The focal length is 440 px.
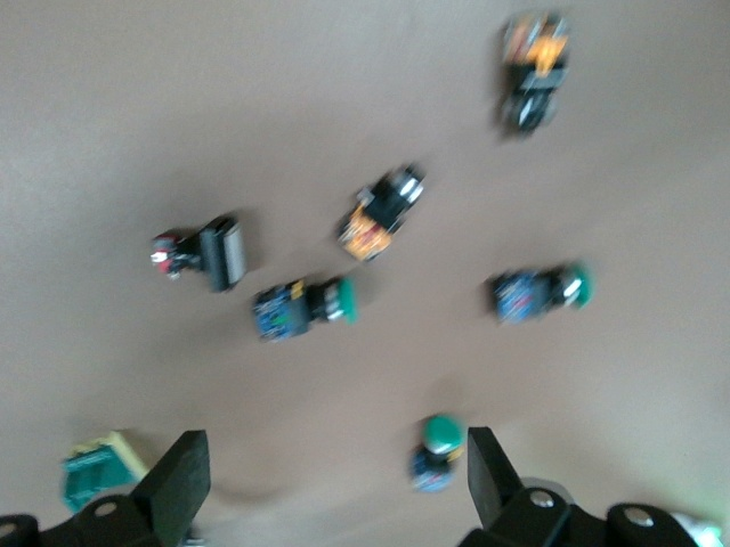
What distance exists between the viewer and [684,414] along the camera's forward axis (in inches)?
19.41

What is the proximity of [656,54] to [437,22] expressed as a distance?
6.70 inches

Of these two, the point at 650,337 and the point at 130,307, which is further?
the point at 650,337

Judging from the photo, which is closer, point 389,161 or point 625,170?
point 389,161

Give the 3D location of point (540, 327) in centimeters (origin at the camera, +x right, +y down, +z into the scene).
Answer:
(16.3, 5.0, 41.7)

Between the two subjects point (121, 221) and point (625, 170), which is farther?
point (625, 170)

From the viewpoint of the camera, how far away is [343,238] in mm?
331

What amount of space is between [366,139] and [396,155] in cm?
2.6

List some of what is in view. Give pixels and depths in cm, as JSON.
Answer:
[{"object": "switch", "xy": [97, 472], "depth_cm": 38.0}]

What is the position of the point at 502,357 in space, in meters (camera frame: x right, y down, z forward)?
(0.130, 0.079, 0.427)

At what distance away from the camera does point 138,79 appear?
29.2 centimetres

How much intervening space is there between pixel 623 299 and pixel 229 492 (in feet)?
1.438

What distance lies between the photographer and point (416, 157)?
336 millimetres

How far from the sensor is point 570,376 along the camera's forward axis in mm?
448

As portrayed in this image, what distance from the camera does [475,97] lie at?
0.323 metres

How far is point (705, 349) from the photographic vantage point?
45.6 cm

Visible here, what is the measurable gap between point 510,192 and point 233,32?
0.234m

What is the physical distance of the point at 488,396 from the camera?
1.459 feet
